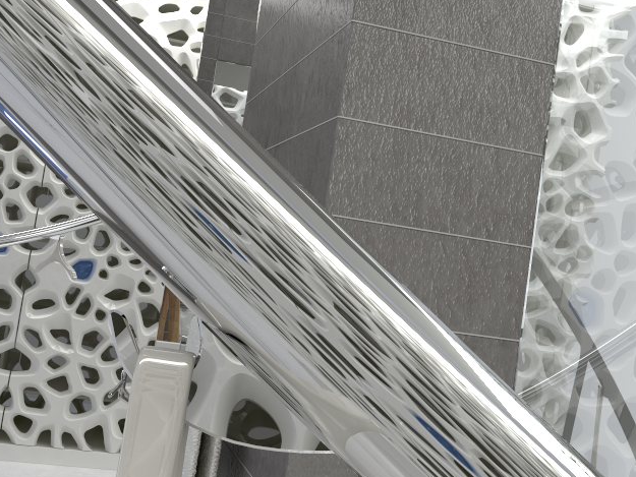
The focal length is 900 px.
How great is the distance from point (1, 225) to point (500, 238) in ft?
15.7

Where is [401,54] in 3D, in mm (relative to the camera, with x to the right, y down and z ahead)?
(115, -254, 1237)

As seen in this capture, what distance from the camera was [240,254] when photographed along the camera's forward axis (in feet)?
0.97

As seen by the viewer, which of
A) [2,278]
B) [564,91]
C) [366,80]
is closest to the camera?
[366,80]

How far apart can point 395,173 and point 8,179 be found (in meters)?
4.79

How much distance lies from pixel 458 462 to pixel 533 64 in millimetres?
1079

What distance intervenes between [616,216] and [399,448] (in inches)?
43.8

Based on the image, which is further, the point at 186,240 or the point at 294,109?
the point at 294,109

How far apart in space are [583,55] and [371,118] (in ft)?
1.12

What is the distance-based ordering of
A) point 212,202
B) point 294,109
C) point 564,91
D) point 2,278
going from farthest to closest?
point 2,278 → point 294,109 → point 564,91 → point 212,202

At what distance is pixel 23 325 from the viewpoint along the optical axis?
556cm

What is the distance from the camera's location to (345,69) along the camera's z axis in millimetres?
1216

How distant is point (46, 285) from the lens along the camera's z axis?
5.59 meters

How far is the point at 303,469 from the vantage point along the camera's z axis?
120cm

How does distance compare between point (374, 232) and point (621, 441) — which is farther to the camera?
point (621, 441)

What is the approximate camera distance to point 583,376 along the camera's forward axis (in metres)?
1.31

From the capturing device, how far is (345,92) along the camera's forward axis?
1.22 m

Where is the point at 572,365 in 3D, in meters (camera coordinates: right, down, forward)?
(0.37, 0.18, 1.31)

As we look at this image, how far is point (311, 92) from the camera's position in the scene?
1.38 metres

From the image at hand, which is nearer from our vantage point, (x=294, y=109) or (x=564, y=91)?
(x=564, y=91)

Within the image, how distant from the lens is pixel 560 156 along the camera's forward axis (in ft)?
4.27

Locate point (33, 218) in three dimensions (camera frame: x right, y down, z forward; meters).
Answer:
(-1.76, -0.13, 5.57)

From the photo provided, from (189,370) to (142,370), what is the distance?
2 cm
